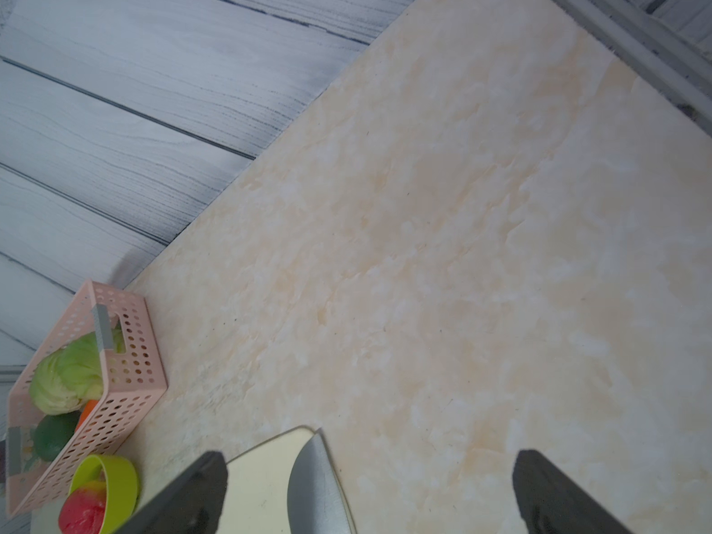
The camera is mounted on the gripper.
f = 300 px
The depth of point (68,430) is 49 centimeters.
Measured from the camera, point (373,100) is 38 centimeters away.
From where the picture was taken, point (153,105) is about 45 centimeters away.
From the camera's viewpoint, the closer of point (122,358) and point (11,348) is point (122,358).
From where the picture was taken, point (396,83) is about 37 centimeters away.
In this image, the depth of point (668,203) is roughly 21 centimeters.
